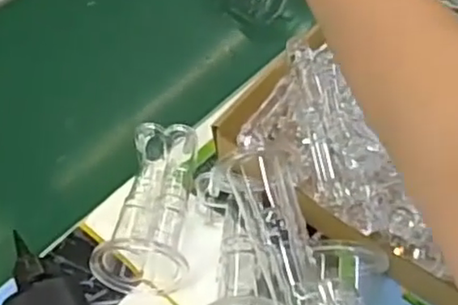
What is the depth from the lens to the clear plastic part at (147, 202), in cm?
51.6
